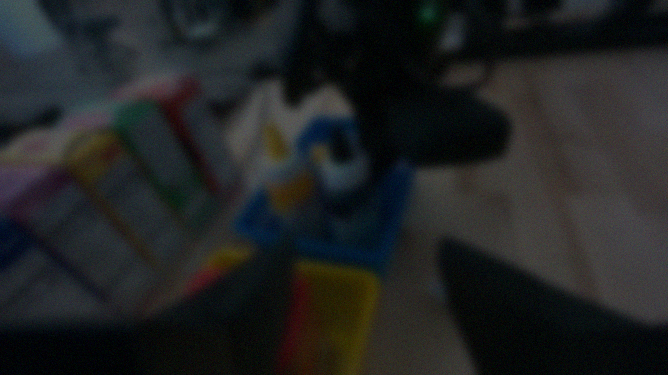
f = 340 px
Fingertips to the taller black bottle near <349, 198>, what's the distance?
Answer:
Around 10.1 centimetres
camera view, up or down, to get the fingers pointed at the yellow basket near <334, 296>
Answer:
Down
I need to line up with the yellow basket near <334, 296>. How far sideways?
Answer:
1.2 centimetres left
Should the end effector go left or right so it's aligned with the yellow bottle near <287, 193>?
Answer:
Left
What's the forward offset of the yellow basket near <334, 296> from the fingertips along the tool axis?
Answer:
Around 7.6 centimetres
